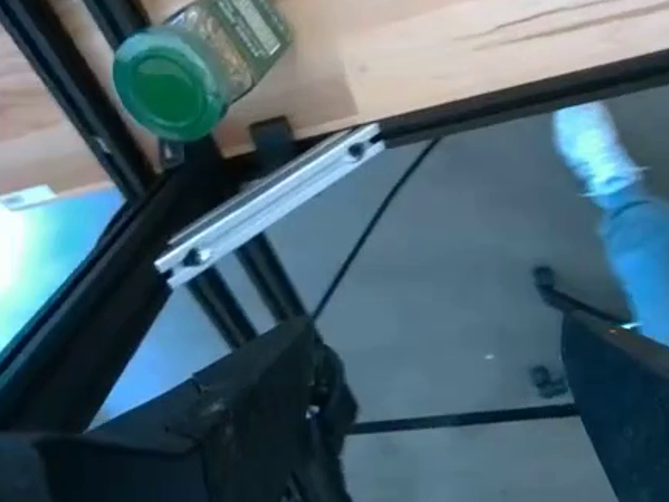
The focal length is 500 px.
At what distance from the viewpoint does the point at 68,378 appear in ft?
0.73

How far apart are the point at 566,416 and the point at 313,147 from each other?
5.614ft

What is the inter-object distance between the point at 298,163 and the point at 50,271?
27.1 cm

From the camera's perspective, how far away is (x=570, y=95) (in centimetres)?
28.4

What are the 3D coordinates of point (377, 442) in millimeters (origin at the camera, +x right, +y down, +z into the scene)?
(175, 767, 2009)

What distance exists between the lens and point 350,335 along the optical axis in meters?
1.64

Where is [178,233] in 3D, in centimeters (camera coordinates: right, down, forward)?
(-8.8, -1.0, 29.7)

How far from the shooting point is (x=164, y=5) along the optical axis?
11.98 inches

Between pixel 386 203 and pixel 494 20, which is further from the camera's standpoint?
pixel 386 203

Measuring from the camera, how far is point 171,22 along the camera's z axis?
22.1 centimetres

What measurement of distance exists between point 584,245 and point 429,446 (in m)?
1.11

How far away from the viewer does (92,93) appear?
0.34 meters

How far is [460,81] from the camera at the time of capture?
0.29 meters

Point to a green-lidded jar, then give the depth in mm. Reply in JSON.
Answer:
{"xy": [191, 64], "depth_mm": 216}

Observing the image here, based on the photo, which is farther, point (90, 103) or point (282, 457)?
point (90, 103)

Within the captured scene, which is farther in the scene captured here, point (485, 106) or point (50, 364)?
point (485, 106)

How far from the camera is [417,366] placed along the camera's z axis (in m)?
1.68

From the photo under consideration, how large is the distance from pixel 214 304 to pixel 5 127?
19.8 cm
